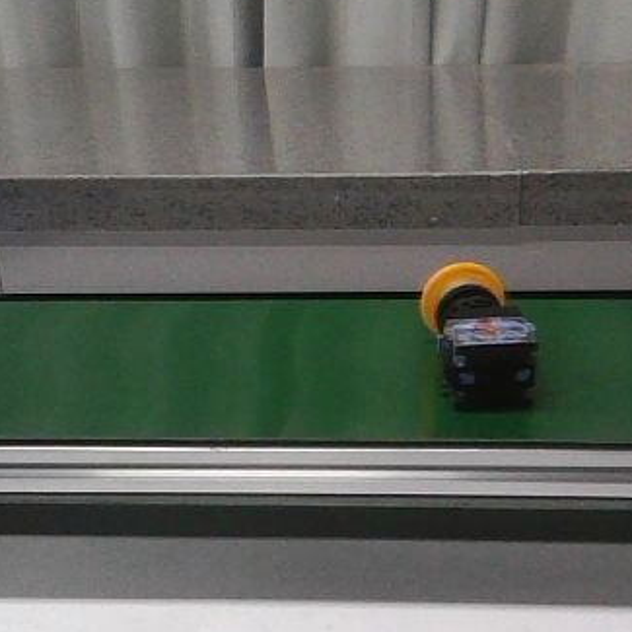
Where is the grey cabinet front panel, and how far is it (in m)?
(605, 267), 0.680 m
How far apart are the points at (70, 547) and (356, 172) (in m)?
0.340
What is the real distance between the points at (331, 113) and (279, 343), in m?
0.925
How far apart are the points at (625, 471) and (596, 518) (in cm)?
7.5
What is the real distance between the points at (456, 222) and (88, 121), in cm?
84.4
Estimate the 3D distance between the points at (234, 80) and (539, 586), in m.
1.016
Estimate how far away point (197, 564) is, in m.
0.402
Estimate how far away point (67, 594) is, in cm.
38.6
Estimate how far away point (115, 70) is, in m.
1.263
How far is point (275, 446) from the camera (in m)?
0.360
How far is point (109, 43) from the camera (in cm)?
129.4
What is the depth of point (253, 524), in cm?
43.0
